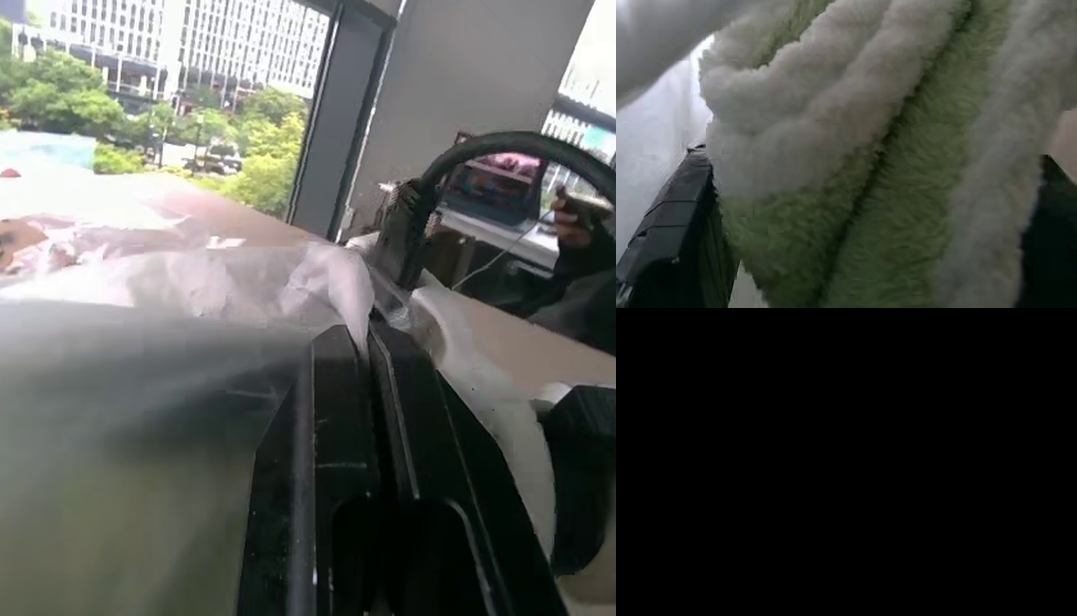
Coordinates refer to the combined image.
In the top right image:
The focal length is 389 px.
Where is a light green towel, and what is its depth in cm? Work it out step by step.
Location: (874, 167)
Opposite edges: (713, 115), (1060, 115)
Apparent size = 1060 - 713 = 347 px
Physical size: about 5.3 cm
Distance from the camera = focal length * physical size / apparent size = 389 * 5.3 / 347 = 5.9 cm
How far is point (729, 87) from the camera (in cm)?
6.1
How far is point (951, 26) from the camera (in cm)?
6.3
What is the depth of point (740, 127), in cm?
6.1
